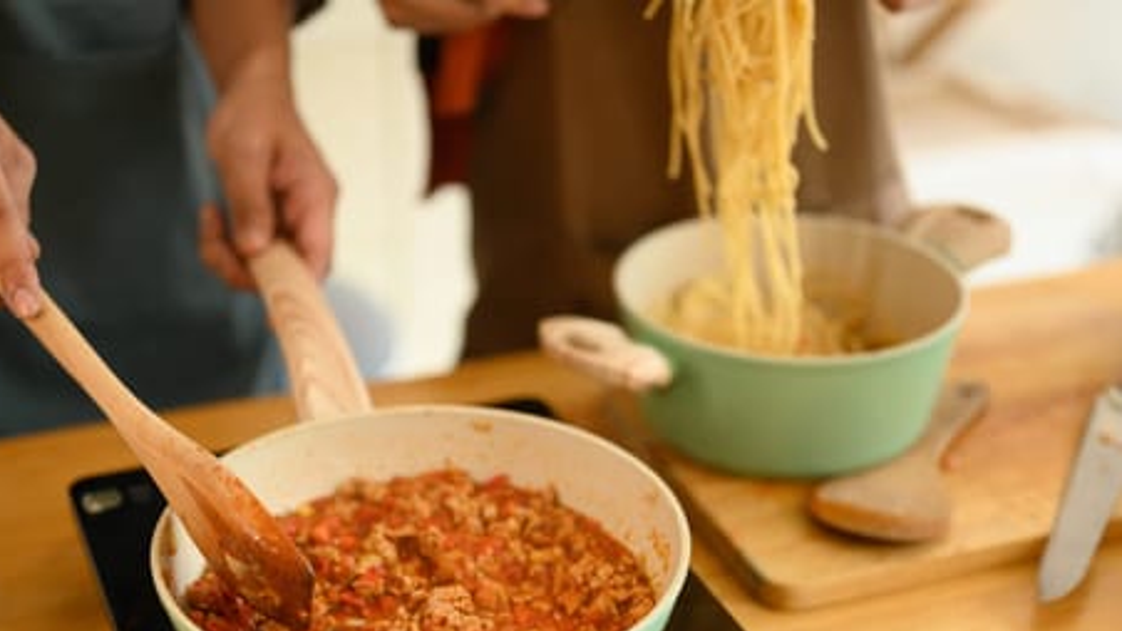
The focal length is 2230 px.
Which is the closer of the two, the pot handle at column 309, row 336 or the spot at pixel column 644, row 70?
The pot handle at column 309, row 336
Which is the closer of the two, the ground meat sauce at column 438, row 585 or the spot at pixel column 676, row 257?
The ground meat sauce at column 438, row 585
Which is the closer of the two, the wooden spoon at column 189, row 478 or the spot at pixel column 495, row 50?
The wooden spoon at column 189, row 478
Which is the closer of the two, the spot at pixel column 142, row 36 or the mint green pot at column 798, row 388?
The mint green pot at column 798, row 388
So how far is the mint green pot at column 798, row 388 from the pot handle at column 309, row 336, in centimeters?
27 cm
